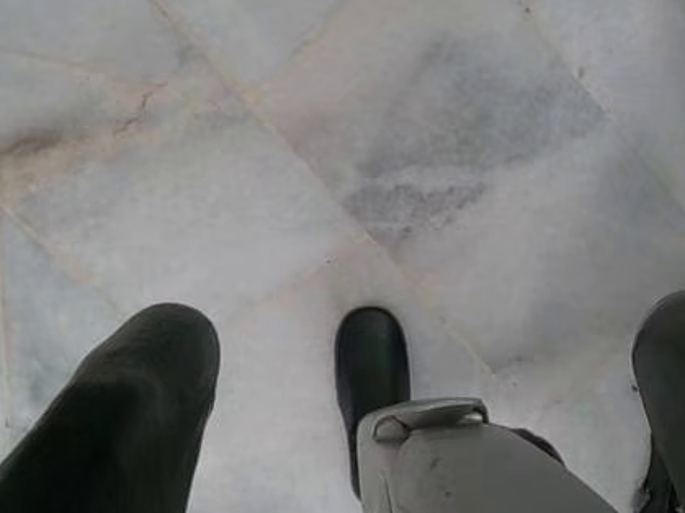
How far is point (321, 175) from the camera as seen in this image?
0.63 m

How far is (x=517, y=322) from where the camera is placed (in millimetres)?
626

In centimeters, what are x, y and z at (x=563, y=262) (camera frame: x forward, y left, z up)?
(62.6, -21.4, -0.6)

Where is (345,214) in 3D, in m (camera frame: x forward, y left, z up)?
(0.628, -0.003, 0.038)

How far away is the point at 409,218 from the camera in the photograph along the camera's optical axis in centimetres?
62.7

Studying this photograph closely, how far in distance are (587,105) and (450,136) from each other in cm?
13.5

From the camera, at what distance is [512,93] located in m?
0.62

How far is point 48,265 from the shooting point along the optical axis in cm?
63.8

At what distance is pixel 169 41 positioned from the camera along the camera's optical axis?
629mm

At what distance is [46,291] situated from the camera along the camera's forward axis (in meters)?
0.64

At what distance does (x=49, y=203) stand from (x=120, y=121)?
102mm

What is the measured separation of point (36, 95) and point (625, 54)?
21.81 inches

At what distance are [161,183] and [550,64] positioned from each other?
1.259 feet

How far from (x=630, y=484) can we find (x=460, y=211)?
1.065 feet

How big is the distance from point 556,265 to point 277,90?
313 millimetres

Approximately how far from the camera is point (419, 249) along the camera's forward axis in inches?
24.68

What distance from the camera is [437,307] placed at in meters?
0.63

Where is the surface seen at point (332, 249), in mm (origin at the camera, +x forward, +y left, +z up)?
(629, 9, 6)
